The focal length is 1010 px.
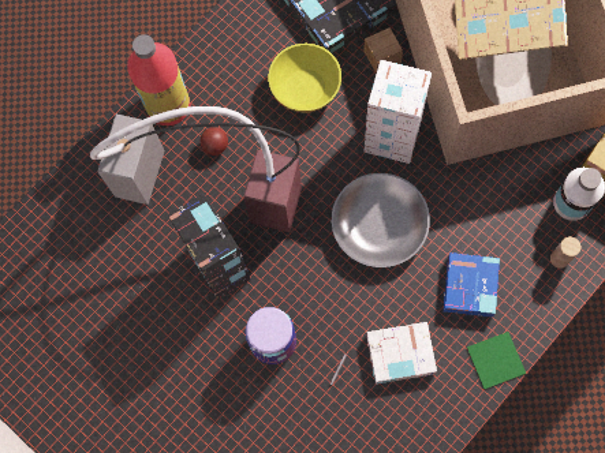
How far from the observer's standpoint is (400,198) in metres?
1.53

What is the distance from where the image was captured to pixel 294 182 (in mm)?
1433

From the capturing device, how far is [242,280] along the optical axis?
149.1cm

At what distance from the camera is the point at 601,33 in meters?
1.47

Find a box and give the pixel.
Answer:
[210,246]

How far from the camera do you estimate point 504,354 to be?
4.822 ft

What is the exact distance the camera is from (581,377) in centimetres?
206.7

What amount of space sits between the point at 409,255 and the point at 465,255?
0.08 m

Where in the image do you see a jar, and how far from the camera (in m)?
(271, 336), 1.386 m

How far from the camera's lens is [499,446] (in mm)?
2034

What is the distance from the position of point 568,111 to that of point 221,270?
54.8 cm

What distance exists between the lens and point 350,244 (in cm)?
151.1

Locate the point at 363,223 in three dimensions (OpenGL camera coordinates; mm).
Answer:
(93, 5, -1529)

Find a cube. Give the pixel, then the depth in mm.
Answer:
(383,48), 1563 mm

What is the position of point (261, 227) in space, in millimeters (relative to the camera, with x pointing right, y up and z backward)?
(-62, -1, -1537)

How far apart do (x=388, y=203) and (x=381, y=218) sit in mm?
26
